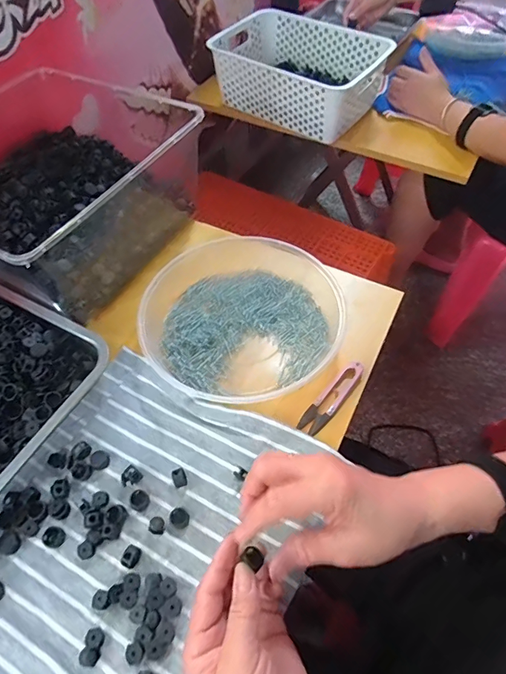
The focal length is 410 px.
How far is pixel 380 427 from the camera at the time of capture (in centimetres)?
98.3

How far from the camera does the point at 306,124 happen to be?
75.8 cm

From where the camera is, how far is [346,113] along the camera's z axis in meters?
0.734

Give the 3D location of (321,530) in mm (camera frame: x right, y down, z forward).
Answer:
(48, 137, 296)

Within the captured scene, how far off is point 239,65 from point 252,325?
21.62 inches

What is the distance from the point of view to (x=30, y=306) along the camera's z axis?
0.475m

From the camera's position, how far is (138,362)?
1.515 ft

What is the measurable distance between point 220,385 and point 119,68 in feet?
1.997

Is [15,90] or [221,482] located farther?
[15,90]

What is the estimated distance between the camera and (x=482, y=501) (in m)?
0.306

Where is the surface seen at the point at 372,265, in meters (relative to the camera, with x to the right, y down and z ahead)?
(0.248, -0.148, 0.860)

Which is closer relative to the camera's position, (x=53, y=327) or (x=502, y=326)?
(x=53, y=327)

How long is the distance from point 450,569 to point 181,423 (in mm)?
292

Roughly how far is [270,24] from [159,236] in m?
0.612

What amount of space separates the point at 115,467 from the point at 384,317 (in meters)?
0.341

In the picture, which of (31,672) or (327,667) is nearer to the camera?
(31,672)

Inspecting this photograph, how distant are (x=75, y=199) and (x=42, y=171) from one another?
0.255 feet

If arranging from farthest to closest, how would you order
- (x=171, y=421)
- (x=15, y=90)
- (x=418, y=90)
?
1. (x=418, y=90)
2. (x=15, y=90)
3. (x=171, y=421)

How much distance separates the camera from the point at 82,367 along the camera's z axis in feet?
1.466

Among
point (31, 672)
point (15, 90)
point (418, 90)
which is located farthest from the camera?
point (418, 90)

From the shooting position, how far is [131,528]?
0.376 metres

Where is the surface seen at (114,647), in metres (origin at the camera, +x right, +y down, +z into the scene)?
(-0.109, 0.244, 0.328)

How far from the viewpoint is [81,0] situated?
60.5 centimetres
